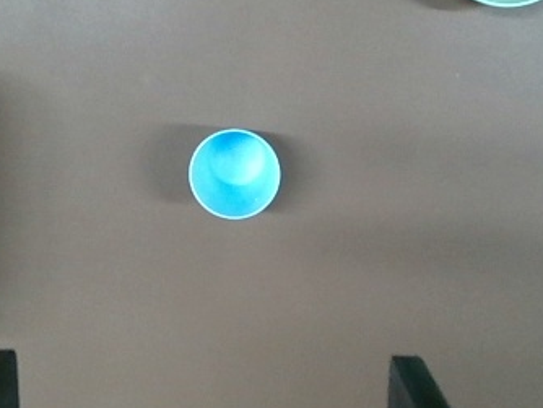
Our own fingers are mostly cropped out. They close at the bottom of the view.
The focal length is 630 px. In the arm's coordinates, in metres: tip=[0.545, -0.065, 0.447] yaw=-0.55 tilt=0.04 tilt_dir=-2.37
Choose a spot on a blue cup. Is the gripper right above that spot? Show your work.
Blue cup: pixel (233, 168)
Where the gripper would land: (238, 158)
Gap right in the picture ~ -0.006 m
Gap up in the picture ~ -0.009 m
Picture right, in the arm's axes = (cos(yaw), sin(yaw)) = (cos(-0.55), sin(-0.55)) = (0.853, -0.523)
Picture up, in the arm's axes = (-sin(yaw), cos(yaw)) = (0.523, 0.853)
Move = gap right * picture right + gap up * picture up = -0.006 * (0.853, -0.523) + (-0.009) * (0.523, 0.853) = (-0.010, -0.005) m
New position = tip + move = (0.545, -0.065) + (-0.010, -0.005) = (0.535, -0.070) m
Distance to move = sqrt((-0.010)**2 + (-0.005)**2) = 0.011 m
Lined up (within 0.02 m)? 0.011 < 0.02, so yes
